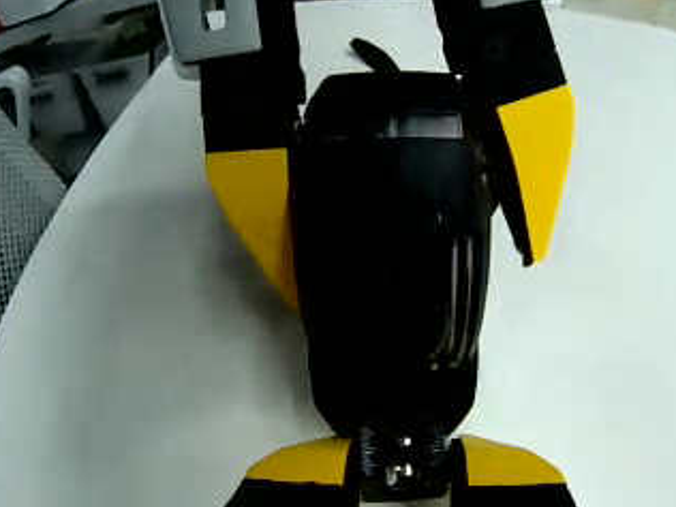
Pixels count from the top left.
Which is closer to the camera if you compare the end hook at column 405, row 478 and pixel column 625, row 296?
The end hook at column 405, row 478
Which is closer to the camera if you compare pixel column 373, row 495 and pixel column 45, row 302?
Pixel column 373, row 495
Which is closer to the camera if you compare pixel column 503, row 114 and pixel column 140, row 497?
Pixel column 503, row 114
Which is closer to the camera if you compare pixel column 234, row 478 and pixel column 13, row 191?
Pixel column 234, row 478
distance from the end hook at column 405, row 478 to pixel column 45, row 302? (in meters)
Roughly 0.170 m
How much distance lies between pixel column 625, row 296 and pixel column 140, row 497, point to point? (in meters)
Roughly 0.196 m
